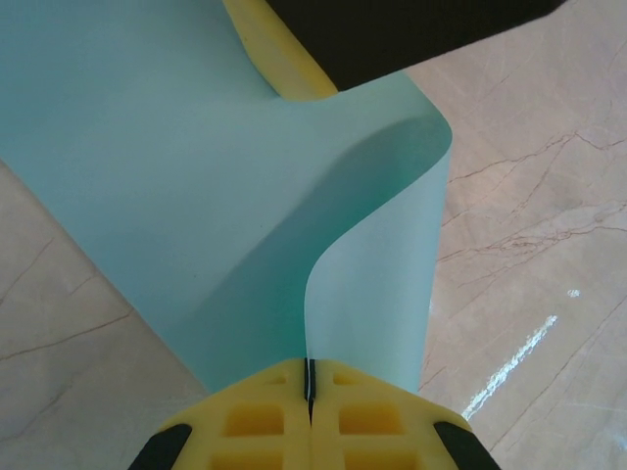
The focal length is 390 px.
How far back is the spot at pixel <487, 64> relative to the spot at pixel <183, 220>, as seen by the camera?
32 mm
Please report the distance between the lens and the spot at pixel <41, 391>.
86 mm
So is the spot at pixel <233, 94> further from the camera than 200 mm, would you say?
no
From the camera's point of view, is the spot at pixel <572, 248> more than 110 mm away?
yes
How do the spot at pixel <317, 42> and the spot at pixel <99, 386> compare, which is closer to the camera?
the spot at pixel <317, 42>
